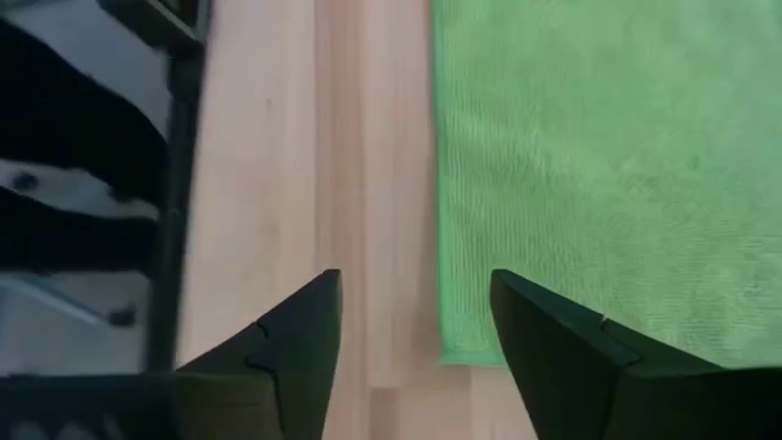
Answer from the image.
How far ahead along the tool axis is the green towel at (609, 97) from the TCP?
Estimated 8.9 centimetres.

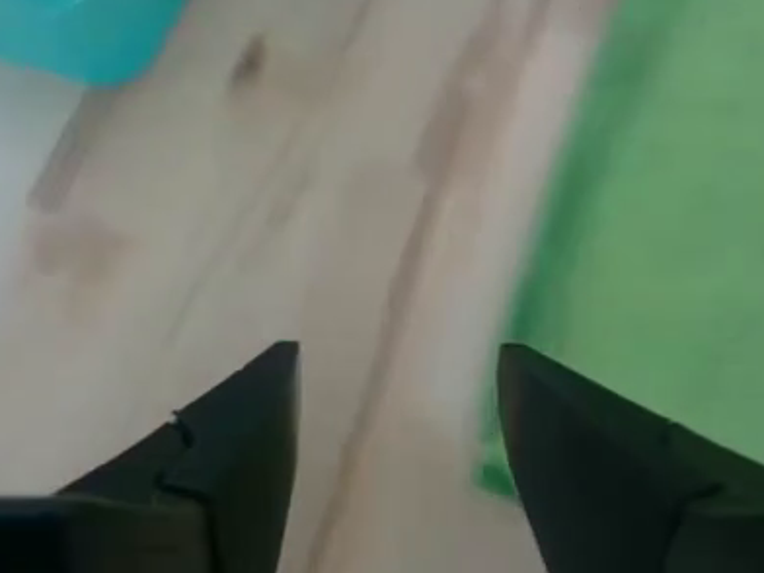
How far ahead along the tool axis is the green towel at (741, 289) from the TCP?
Estimated 5.9 centimetres.

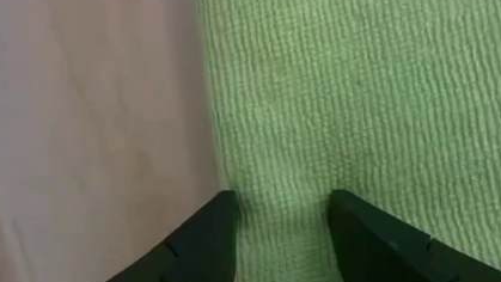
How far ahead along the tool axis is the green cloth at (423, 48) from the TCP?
Estimated 1.2 centimetres.

